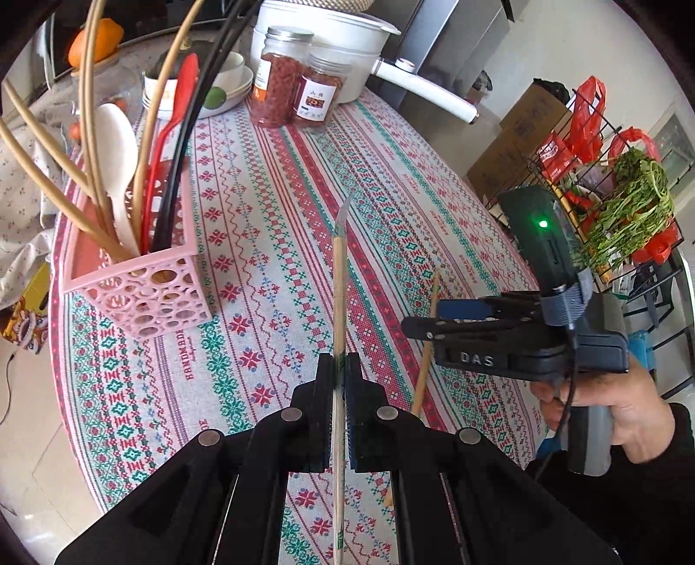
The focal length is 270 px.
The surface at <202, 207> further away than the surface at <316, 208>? No
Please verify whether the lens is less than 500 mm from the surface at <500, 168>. No
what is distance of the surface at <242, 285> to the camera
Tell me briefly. Depth: 209 mm.
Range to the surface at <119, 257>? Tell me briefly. Roughly 116 mm.
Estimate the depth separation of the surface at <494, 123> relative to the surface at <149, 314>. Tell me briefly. Around 1789 mm deeper.
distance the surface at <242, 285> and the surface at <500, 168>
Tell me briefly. Best guess: 1117 mm.
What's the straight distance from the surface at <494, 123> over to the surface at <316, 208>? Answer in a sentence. The distance is about 2797 mm.
